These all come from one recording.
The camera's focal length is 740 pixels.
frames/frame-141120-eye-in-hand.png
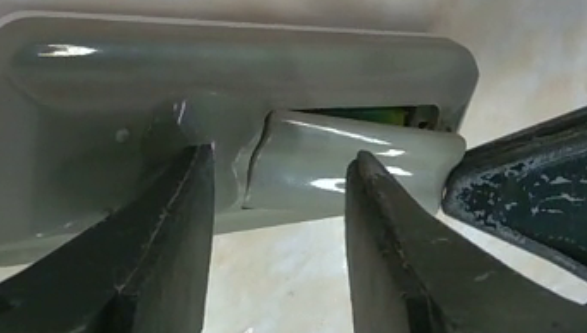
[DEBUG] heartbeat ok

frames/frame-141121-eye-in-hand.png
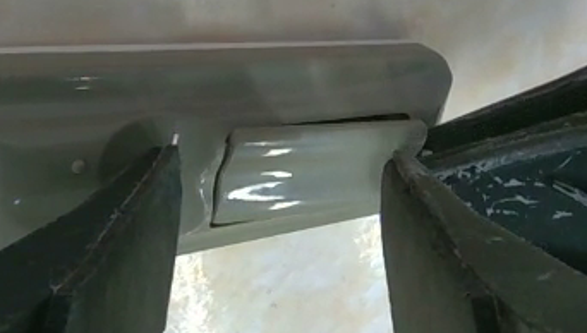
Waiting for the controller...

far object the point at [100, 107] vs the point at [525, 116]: The point at [525, 116].
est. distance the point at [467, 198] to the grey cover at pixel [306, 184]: 3.7 cm.
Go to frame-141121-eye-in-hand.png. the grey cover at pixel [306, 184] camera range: 17.4 cm.
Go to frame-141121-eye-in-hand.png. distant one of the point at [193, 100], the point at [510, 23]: The point at [510, 23].
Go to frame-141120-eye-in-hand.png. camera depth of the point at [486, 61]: 23.2 cm.
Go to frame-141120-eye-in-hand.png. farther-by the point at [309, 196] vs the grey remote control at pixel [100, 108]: 3.4 cm.
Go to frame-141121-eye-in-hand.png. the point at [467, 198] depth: 17.3 cm.
